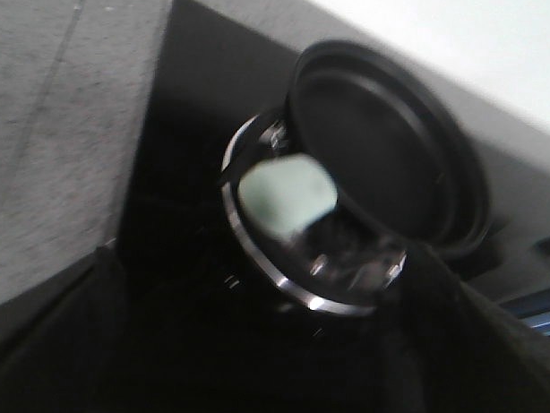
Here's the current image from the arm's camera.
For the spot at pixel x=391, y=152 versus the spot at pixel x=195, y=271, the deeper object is the spot at pixel x=391, y=152.
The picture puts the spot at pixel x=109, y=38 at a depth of 32.0 centimetres.
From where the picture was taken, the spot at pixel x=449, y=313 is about 8.8 centimetres away.
